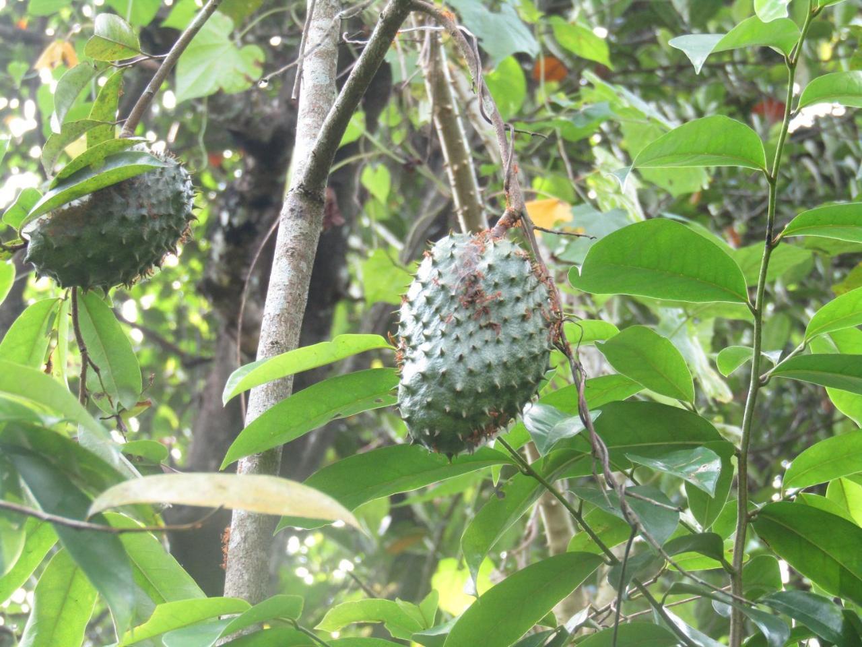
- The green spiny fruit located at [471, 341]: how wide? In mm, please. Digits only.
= 103
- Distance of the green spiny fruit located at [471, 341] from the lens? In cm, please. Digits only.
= 88.1
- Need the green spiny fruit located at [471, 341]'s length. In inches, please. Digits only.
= 5.9
